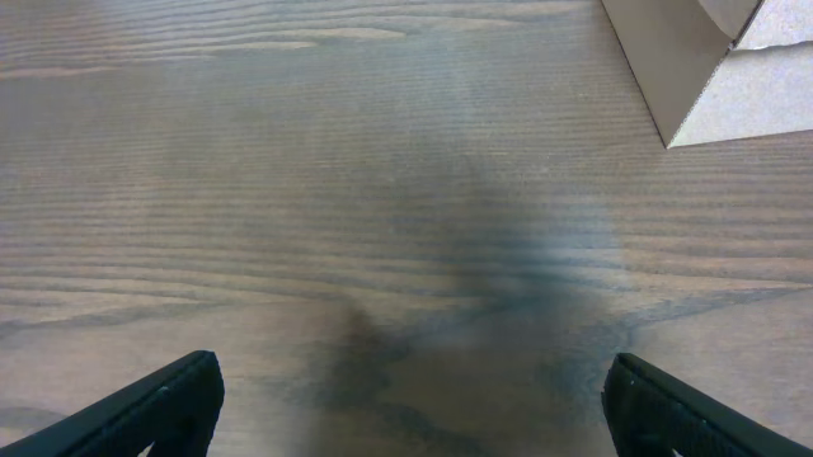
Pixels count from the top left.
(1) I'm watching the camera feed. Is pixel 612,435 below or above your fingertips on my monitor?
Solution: In the frame, pixel 612,435 is below the fingertips.
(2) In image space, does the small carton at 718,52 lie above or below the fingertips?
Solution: The small carton at 718,52 appears above the fingertips in the 2D image.
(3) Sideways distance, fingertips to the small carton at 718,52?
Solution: About 11.9 cm to the right.
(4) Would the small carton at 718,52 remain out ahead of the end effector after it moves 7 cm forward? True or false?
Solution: True.
